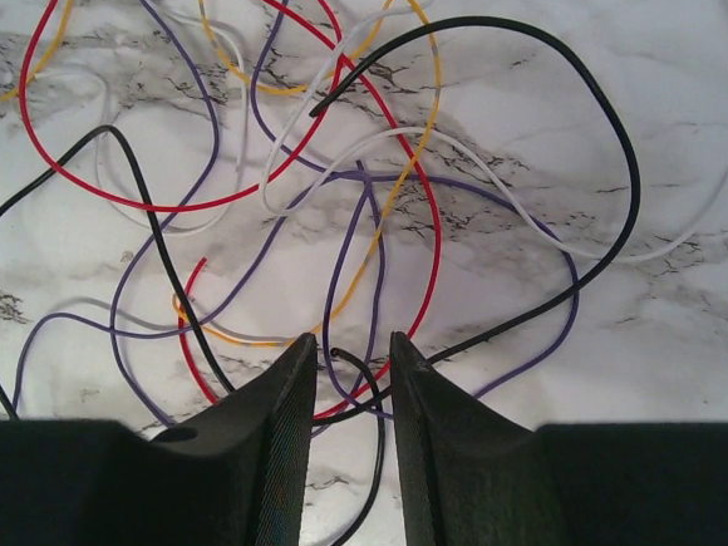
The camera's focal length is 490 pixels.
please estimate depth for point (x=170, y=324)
0.196 meters
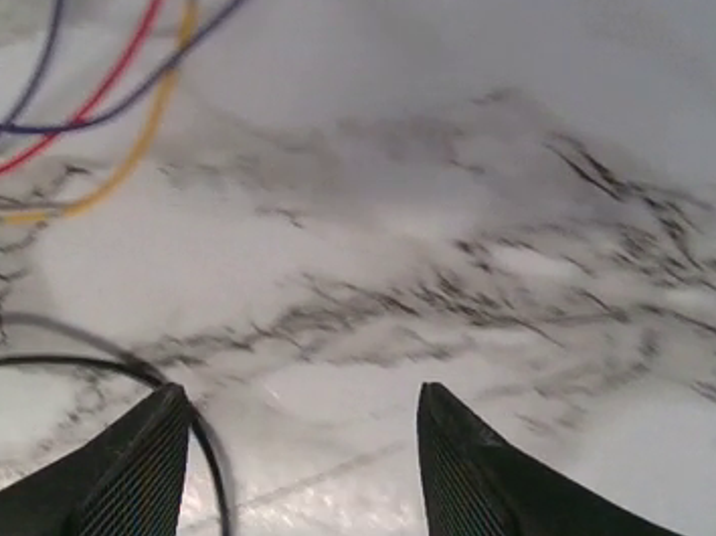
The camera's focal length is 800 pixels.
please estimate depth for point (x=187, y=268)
0.187 meters
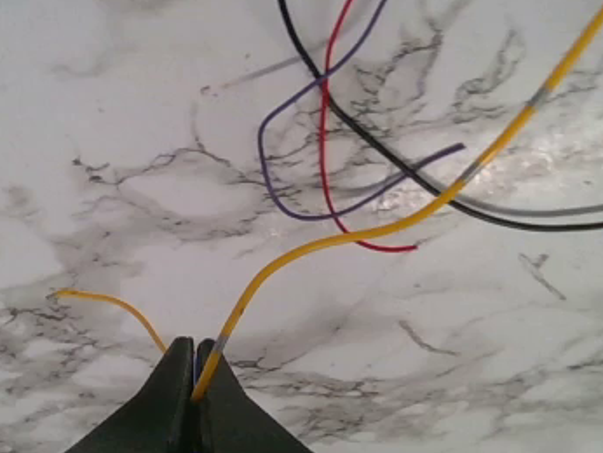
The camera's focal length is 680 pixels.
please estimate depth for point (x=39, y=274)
0.302 meters
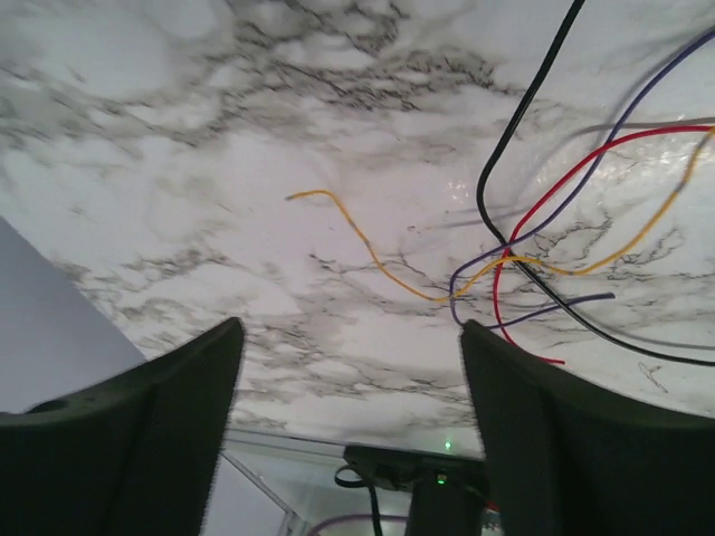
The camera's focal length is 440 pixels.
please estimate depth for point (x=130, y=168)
0.243 meters
